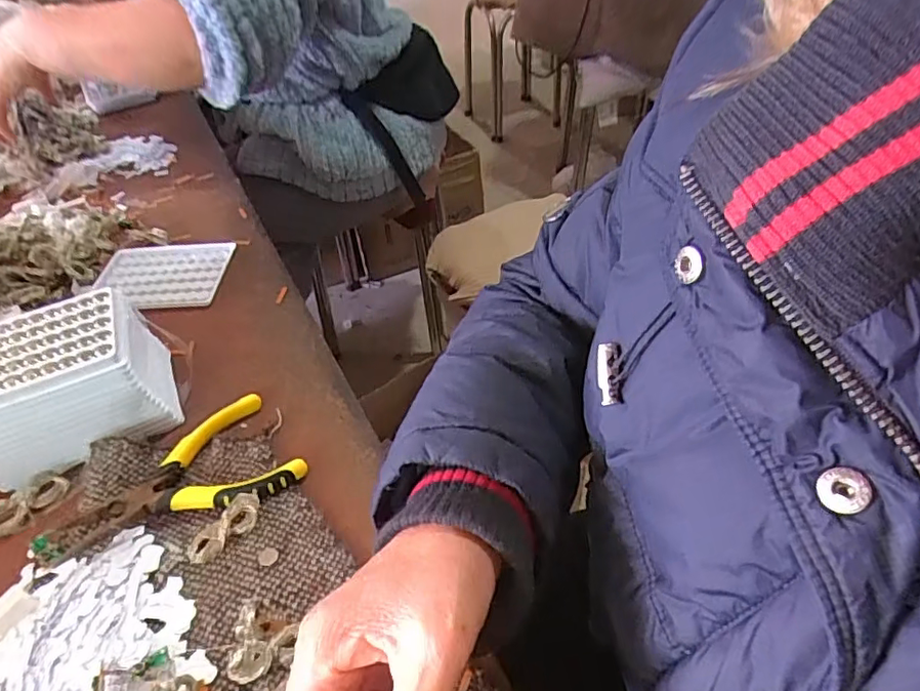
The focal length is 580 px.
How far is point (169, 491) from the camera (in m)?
0.388
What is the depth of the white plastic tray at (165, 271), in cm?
58.4
